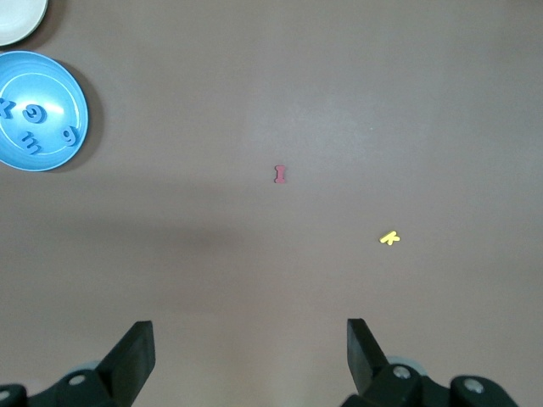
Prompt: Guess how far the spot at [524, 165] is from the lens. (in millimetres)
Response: 612 millimetres

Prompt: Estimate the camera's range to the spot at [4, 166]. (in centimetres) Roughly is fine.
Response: 60 centimetres

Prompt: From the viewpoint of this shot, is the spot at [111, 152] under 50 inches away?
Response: Yes

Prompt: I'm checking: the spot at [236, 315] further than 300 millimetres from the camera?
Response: Yes

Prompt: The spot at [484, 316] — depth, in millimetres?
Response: 663 millimetres

